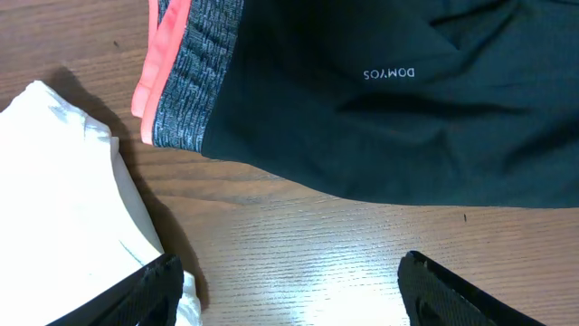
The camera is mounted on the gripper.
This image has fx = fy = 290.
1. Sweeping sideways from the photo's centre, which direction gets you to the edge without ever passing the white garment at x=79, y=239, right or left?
Right.
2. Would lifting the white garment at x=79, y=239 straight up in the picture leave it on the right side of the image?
No.
